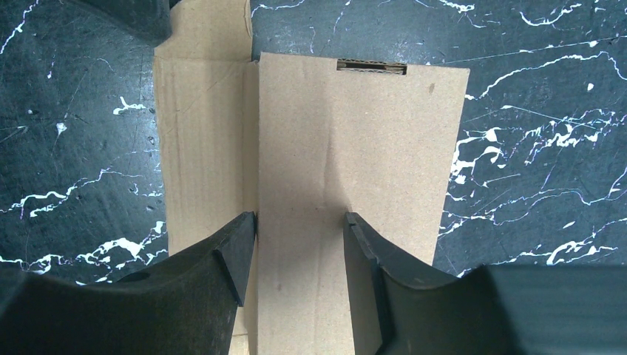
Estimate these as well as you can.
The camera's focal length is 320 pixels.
Input: what is distance between the spot at <133, 89> and the spot at <440, 163>
Use centimeters. No need to be exact. Write numbers in words.
Output: Sixteen centimetres.
Input: What distance is the spot at <78, 273> from the camera at? Use centimeters. No need to be exact. Write numbers in words.
Output: Nineteen centimetres.
Input: Checking: how far is the spot at <199, 318> from my camera right now? Use centimeters. No need to be exact. Write numbers in words.
Output: Seven centimetres.
Input: The spot at <522, 57> is how far from the camera? Use centimeters. No need to be exact. Write numbers in words.
Output: Nineteen centimetres.
Input: Estimate depth: the spot at <133, 89>. Use centimeters. No need to be exact. Write numbers in words.
Output: Sixteen centimetres.
